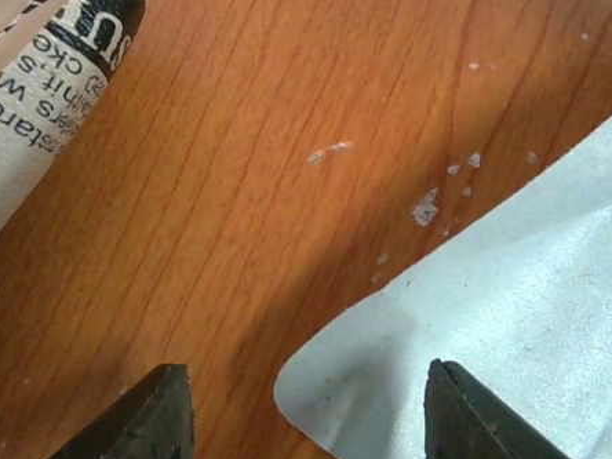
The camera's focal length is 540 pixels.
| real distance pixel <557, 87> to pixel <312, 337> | 8.2 cm |
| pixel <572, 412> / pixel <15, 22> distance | 14.9 cm |
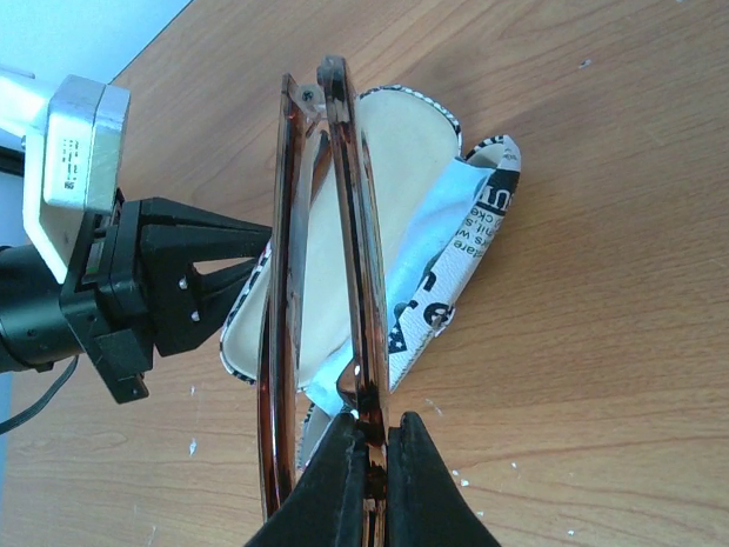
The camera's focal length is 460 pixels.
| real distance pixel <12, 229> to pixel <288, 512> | 81.1 cm |
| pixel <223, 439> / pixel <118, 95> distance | 21.4 cm |
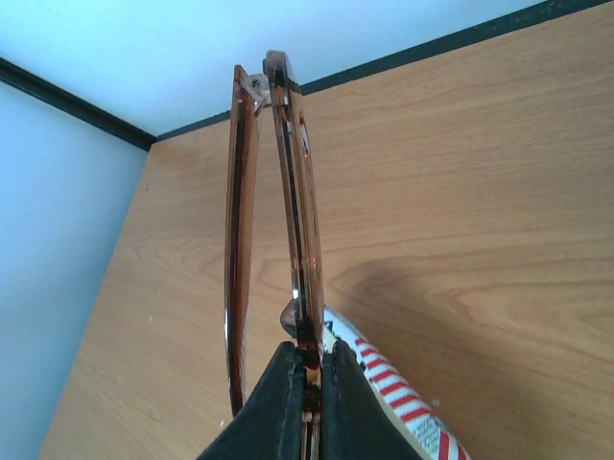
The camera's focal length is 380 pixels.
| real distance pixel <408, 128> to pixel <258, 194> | 18.0 cm |
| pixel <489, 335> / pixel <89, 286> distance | 70.8 cm |
